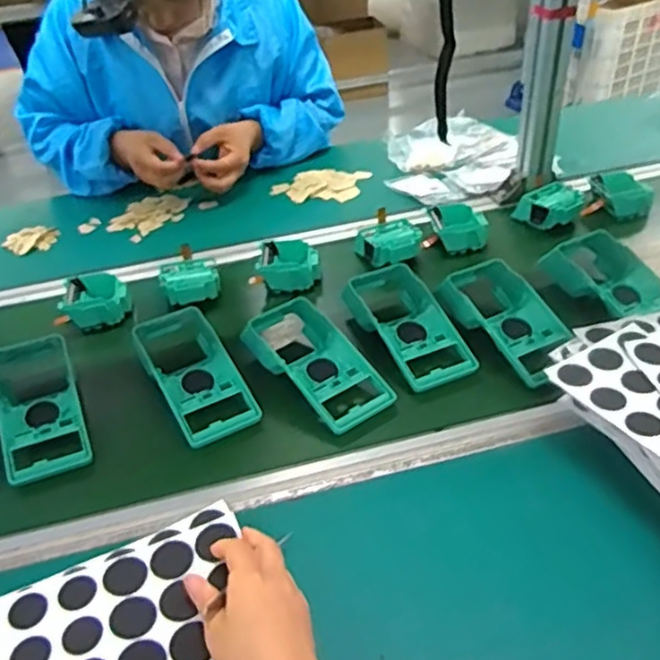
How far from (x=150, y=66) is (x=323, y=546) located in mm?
873

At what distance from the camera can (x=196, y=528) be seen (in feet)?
1.817

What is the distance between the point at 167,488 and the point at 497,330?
15.66 inches

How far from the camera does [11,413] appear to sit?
691 mm

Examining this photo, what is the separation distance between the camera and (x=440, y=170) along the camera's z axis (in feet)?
3.726

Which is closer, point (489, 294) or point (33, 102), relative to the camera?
point (489, 294)

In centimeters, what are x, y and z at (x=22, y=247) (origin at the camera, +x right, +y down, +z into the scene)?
(-46.8, -12.5, 102.5)

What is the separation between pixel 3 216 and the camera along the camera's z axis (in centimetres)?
112.4

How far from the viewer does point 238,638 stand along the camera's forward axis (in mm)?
438

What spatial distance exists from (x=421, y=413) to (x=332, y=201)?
0.511 m

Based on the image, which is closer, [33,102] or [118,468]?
[118,468]

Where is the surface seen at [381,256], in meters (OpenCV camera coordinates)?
(0.069, -0.098, 0.919)

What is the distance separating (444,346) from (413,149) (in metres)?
0.546

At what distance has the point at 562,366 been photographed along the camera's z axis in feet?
2.102

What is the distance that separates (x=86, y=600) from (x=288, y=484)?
0.659ft

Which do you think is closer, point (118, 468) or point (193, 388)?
point (118, 468)

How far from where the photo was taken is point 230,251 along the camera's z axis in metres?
0.994

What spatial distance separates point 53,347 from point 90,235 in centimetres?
33.4

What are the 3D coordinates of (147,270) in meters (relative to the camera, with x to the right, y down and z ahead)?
(-0.258, -0.083, 0.953)

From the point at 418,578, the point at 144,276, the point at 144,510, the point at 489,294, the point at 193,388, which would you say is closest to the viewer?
the point at 418,578

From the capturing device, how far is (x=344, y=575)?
1.793 feet

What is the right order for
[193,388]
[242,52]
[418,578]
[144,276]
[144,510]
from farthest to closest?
[242,52]
[144,276]
[193,388]
[144,510]
[418,578]

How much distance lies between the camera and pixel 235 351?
0.806 metres
